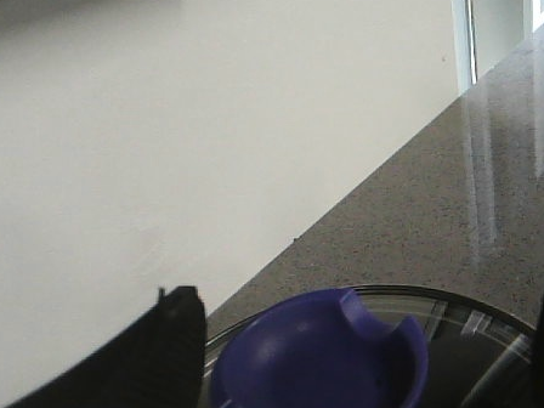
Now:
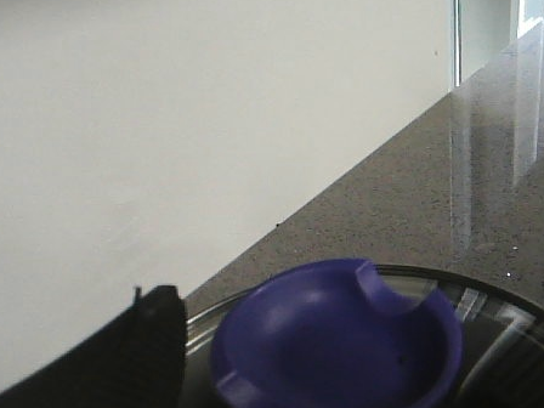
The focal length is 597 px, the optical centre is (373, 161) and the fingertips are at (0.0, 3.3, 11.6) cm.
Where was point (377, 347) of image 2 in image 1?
[358, 370]
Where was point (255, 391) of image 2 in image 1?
out of view
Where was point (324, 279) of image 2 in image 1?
[312, 310]
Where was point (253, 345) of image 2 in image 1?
[247, 374]
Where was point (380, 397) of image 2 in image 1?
out of view
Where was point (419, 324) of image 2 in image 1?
[393, 348]
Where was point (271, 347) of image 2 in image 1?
[264, 376]
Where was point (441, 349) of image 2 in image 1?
[410, 370]
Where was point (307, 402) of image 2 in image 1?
out of view
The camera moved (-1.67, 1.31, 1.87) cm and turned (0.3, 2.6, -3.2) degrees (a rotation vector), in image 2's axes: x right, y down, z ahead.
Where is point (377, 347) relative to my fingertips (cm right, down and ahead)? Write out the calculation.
In image 1: (358, 370)
Lens distortion: small
With the camera's turn undone = (358, 370) rotated by (-0.3, -2.6, 3.2) degrees = (319, 372)
Parallax in x = 319 - 377 = -58 px
Pixels from centre = 319 - 373 = -54 px
Depth = (focal length × move right - pixels from centre × move ahead) / parallax = (597 × (-1.67) - (-54) × 1.87) / (-58) = (-996.99 - (-100.98)) / (-58) = -896.01 / (-58) = 15.4 cm
Right of the camera = (x - centre x) × depth / focal length = (377 - 373) × 15.4 / 597 = 0.1 cm
Down from the camera = (y - centre y) × depth / focal length = (347 - 161) × 15.4 / 597 = 4.8 cm
Offset = (right, down, depth) - fingertips = (0.1, 4.8, 15.4) - (0.0, 3.3, 11.6) = (0.1, 1.5, 3.8) cm
Would closing now pinch that exact spot? no
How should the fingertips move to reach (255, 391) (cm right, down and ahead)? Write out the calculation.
In image 1: out of view, so can't triangulate
Estimated depth ≈ 13.7 cm
Right of the camera = (x - centre x) × depth / focal length = (255 - 373) × 13.7 / 597 = -2.7 cm
Down from the camera = (y - centre y) × depth / focal length = (391 - 161) × 13.7 / 597 = 5.3 cm
Offset = (right, down, depth) - fingertips = (-2.7, 5.3, 13.7) - (0.0, 3.3, 11.6) = (-2.7, 2.0, 2.1) cm
Would closing now pinch that exact spot? no
